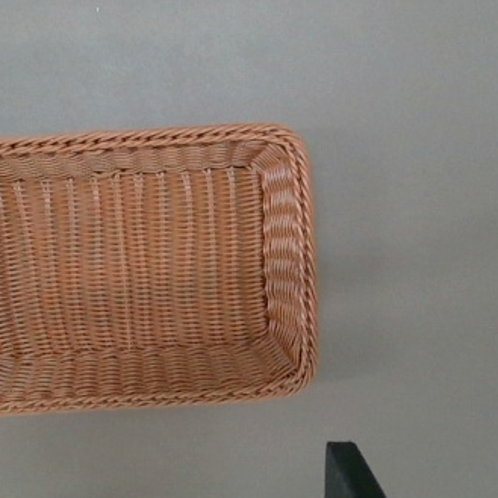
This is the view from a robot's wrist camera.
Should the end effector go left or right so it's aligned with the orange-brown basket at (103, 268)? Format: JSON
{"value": "left"}
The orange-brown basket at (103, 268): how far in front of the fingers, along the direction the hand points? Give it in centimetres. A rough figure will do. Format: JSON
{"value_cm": 40}
